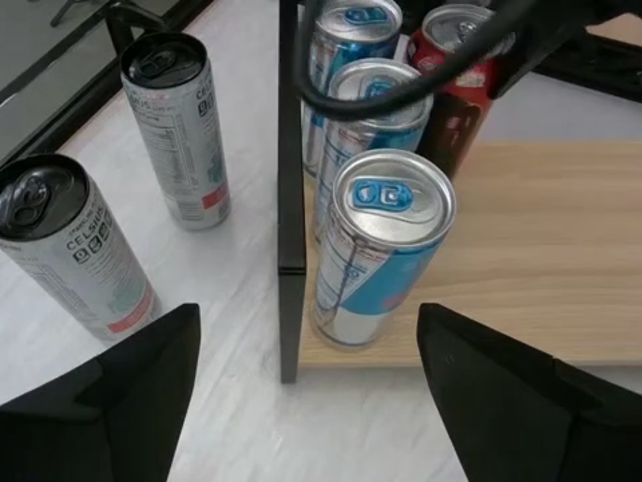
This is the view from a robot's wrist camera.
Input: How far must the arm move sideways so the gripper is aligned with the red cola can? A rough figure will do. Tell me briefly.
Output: Something like 4 in to the right.
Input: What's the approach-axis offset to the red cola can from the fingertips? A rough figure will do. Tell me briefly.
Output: 8 in from the fingertips.
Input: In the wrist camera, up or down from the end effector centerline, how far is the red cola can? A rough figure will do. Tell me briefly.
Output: Estimate: 4 in up.
